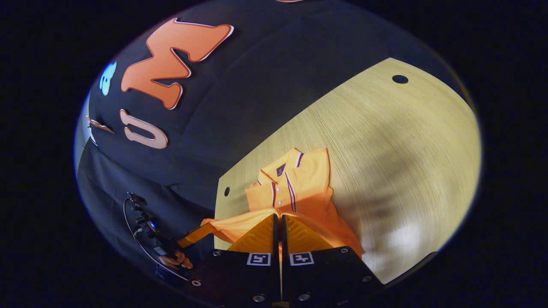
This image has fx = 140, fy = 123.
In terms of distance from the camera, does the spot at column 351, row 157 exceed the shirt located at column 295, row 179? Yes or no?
no
